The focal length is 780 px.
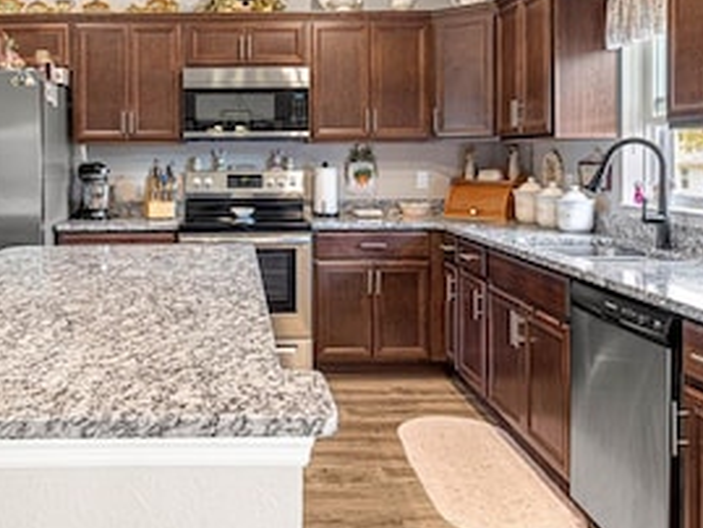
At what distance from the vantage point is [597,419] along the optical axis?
2.88m

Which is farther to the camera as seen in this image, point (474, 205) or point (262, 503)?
point (474, 205)

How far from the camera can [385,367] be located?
16.3 feet

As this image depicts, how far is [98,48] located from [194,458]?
4.13 m

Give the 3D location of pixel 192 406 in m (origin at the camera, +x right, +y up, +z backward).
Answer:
(-0.22, -0.19, -1.05)

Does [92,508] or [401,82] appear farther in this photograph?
[401,82]

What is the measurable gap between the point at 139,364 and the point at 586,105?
129 inches

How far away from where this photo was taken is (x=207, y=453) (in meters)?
1.08

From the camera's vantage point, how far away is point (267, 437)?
3.47 ft

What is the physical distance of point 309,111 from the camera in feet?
16.0

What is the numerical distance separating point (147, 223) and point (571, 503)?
269 centimetres

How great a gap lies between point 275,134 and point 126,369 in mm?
3771

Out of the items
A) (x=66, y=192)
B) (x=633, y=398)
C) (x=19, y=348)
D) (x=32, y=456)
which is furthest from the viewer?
(x=66, y=192)

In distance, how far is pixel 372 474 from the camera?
11.1ft

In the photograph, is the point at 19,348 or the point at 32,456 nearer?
the point at 32,456

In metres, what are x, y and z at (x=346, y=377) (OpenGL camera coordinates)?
(-0.06, -0.65, -4.84)

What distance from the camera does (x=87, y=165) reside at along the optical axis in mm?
4856

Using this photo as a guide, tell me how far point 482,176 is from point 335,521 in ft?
9.38

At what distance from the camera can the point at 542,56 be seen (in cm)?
403

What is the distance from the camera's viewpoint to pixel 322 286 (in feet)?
15.5

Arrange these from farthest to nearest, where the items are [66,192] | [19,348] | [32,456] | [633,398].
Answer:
1. [66,192]
2. [633,398]
3. [19,348]
4. [32,456]

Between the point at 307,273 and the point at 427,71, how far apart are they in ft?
4.98

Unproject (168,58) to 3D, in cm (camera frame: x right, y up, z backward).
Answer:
(-116, 130, -469)
